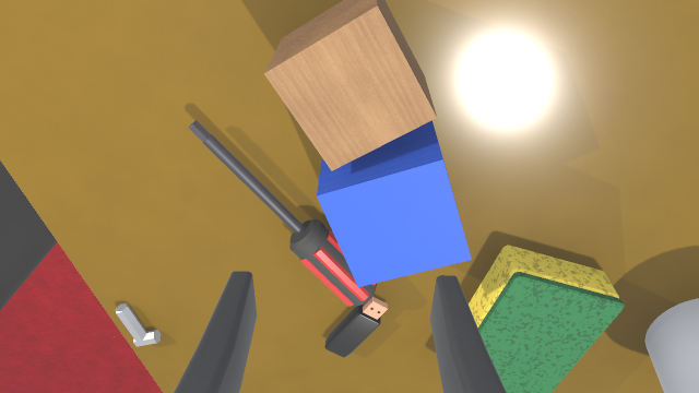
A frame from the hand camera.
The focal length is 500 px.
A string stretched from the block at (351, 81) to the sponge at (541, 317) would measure 18.4 cm.
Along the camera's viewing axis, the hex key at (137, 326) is 33.6 cm out.
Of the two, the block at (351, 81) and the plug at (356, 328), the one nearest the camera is the block.
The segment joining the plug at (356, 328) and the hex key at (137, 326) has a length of 14.7 cm.
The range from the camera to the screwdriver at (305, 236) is 27.5 cm.
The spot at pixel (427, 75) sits 24.5 cm from the camera.
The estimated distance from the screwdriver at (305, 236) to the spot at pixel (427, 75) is 10.6 cm.
